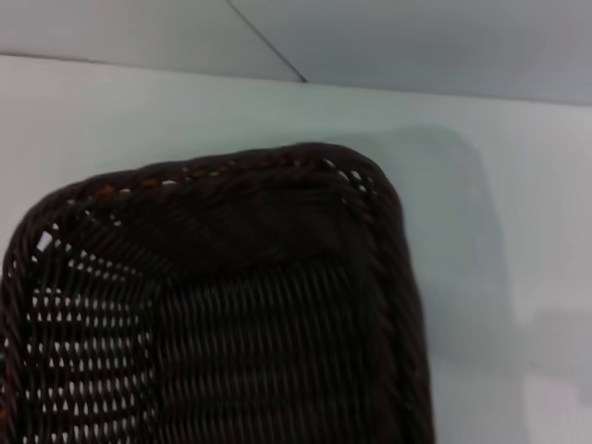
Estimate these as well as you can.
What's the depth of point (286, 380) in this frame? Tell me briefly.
Roughly 34 centimeters from the viewpoint.
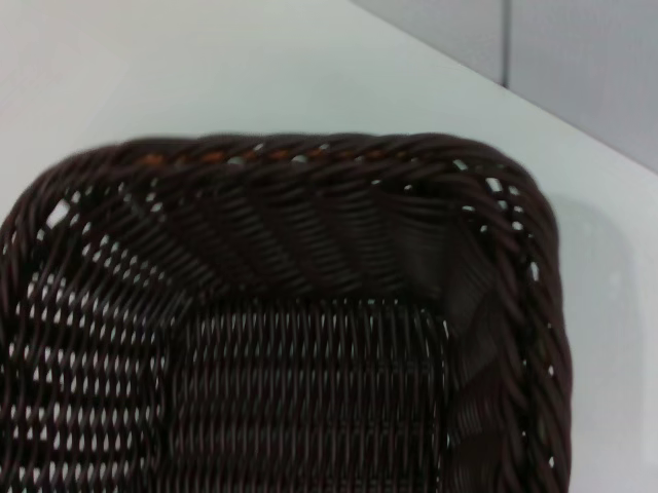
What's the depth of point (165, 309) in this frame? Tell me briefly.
Roughly 32 centimeters from the viewpoint.
